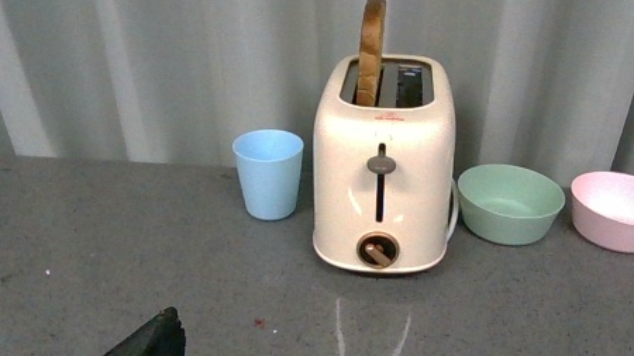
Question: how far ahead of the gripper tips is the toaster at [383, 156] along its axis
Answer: 35.3 centimetres along the approach axis.

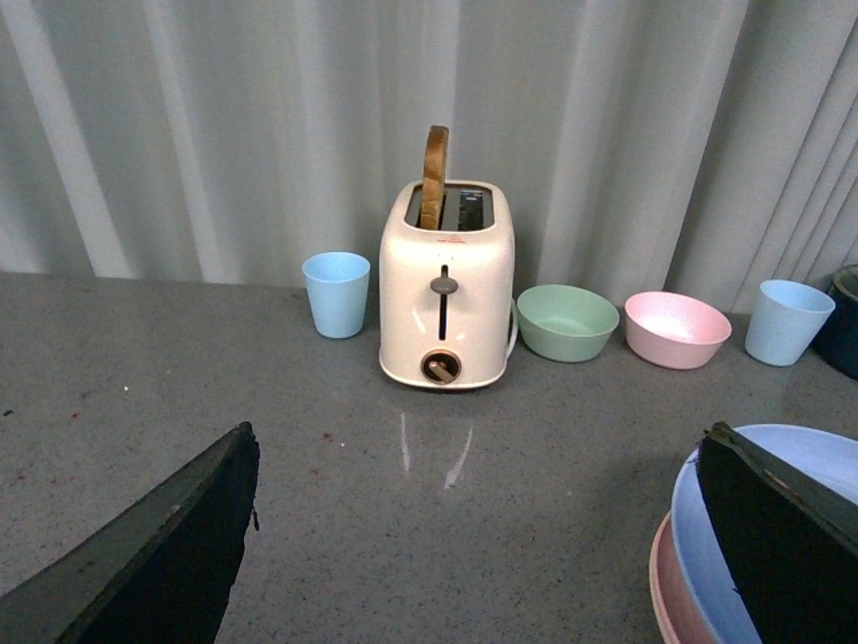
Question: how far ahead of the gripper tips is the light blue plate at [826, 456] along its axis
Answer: 20.1 centimetres along the approach axis.

